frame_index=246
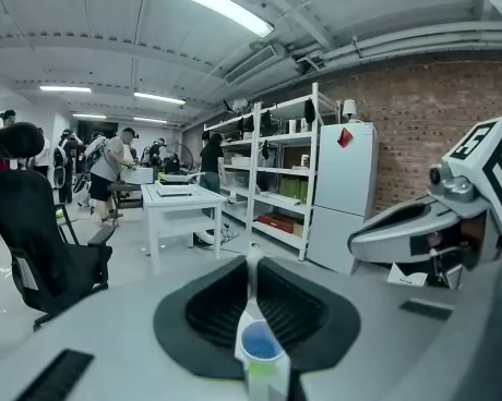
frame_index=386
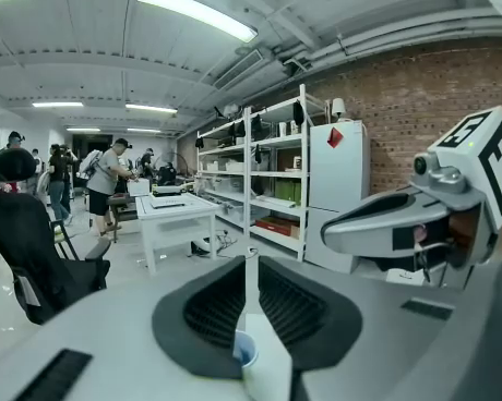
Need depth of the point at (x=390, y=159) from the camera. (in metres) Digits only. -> 1.48
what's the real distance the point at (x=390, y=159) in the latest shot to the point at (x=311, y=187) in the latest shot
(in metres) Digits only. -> 0.99
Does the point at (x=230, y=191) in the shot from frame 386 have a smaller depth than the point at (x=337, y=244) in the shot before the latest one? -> nope
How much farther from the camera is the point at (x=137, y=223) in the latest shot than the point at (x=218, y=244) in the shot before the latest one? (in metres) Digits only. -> 1.54
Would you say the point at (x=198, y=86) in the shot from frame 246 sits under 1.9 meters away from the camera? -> nope
